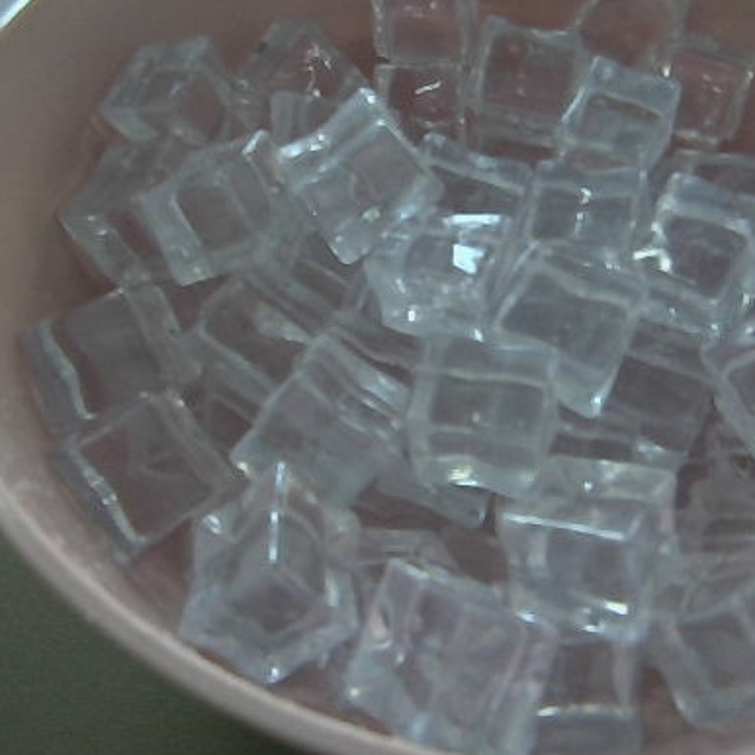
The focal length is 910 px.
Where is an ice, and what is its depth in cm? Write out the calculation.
Position in the image: (452, 669)
Opposite edges: (360, 630), (538, 697)
Apparent span = sqrt((538 - 360)^2 + (697 - 630)^2) = 190 px
True span: about 2.9 cm
Depth = focal length * true span / apparent span = 910 * 2.9 / 190 = 13.9 cm
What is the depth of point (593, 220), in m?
0.188
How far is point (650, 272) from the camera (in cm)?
17.7
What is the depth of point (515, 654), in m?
0.140
